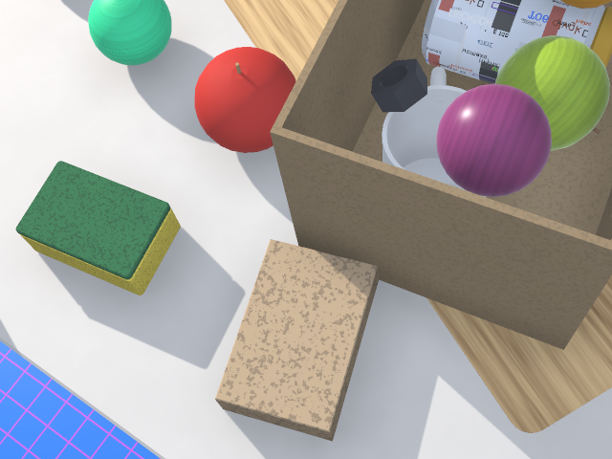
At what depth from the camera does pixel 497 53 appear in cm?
61.8

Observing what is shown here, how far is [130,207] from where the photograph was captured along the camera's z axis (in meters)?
0.620

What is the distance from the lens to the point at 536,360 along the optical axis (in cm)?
58.6

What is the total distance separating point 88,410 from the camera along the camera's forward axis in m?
1.260

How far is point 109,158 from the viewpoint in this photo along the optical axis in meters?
0.685

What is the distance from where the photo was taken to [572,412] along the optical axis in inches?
22.44

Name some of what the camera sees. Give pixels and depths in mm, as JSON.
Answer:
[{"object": "ball", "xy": [130, 29], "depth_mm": 666}, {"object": "box", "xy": [299, 339], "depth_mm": 575}, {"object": "nut", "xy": [399, 85], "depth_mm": 543}]

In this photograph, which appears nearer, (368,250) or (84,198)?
(368,250)

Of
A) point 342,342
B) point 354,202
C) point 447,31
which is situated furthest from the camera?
point 447,31

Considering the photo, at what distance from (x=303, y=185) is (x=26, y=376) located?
2.967 feet

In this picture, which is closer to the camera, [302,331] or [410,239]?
[410,239]

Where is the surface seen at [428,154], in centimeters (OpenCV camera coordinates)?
(9.3, -5.7, 64.5)

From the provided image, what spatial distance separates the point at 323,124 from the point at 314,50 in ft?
0.228

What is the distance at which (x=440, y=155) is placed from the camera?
0.506m

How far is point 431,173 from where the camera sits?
0.645 m

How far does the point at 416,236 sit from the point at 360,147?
15.7 cm

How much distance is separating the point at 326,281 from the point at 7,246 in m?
0.256

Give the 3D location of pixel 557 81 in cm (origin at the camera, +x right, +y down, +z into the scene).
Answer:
(15.8, -9.3, 54.0)
